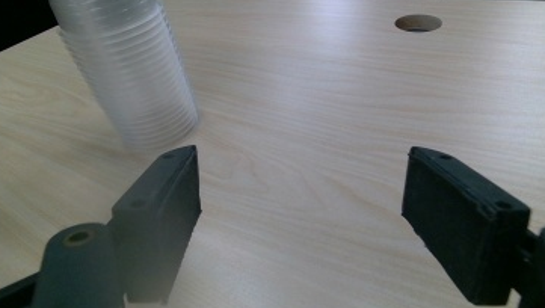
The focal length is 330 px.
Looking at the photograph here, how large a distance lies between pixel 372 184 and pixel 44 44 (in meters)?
0.521

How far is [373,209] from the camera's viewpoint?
0.639ft

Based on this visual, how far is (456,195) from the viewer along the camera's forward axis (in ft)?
0.257

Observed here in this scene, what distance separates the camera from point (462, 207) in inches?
2.99

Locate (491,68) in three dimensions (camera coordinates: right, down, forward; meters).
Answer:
(0.190, -0.074, 0.282)

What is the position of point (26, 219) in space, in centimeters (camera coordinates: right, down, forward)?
(-17.1, 4.6, 22.8)

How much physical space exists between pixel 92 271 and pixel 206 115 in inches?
9.46

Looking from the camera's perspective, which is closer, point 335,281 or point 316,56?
point 335,281

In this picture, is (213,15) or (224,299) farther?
(213,15)

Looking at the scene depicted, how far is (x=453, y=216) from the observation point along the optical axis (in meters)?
0.079

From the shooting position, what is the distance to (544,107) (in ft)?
0.776

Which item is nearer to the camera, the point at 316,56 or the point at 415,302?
the point at 415,302

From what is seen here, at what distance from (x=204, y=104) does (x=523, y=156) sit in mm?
246

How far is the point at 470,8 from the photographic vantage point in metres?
0.374

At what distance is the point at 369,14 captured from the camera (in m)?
0.399

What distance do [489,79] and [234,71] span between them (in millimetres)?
232

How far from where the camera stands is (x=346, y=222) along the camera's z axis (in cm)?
19.1

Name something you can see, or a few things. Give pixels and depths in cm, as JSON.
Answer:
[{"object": "table", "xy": [316, 118], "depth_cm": 26.5}]
